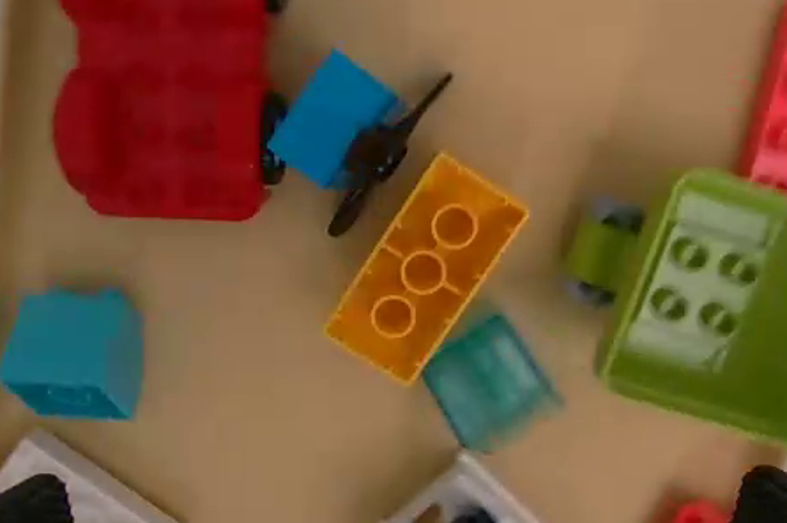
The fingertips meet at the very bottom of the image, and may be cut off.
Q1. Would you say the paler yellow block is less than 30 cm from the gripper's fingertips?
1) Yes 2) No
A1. 1) Yes

